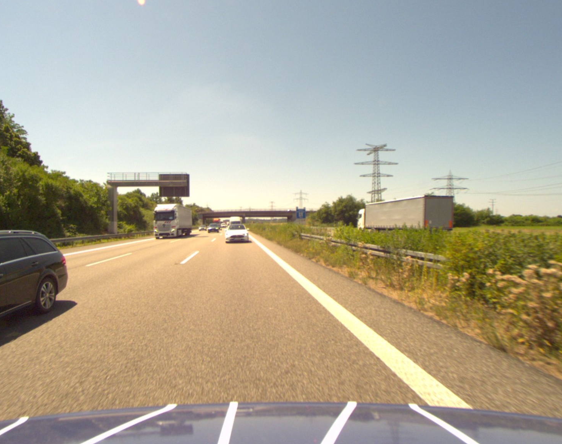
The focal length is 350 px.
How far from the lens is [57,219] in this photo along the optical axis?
102 feet

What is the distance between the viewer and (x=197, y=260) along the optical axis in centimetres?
1513

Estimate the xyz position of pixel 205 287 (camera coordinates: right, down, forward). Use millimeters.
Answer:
(-2020, 1697, 8892)

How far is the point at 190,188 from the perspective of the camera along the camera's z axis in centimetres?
4517

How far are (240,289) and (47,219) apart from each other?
100.0 feet

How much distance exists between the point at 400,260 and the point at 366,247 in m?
3.57

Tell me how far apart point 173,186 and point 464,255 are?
42.0 metres

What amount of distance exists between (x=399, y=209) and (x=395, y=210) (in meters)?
0.99

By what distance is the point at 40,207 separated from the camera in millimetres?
28203

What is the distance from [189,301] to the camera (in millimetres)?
7289

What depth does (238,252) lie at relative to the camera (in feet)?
62.3

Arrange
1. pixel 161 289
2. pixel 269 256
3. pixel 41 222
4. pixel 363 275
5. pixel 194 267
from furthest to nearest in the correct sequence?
pixel 41 222 > pixel 269 256 > pixel 194 267 > pixel 363 275 > pixel 161 289

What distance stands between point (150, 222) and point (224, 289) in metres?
63.9

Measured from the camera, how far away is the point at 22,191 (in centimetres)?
2752

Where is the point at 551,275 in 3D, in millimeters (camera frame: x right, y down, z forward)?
(3526, 714, 5169)

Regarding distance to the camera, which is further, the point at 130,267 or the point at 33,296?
the point at 130,267

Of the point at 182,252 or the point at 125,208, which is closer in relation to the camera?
the point at 182,252

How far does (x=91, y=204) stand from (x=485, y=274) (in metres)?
40.3

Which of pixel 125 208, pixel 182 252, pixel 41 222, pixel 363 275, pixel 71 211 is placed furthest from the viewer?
pixel 125 208

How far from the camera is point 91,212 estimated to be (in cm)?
3826

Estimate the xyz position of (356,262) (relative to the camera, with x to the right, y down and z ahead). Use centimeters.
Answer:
(230, 130, 1154)

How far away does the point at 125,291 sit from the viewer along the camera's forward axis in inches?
331

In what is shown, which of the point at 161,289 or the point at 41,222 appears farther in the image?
the point at 41,222
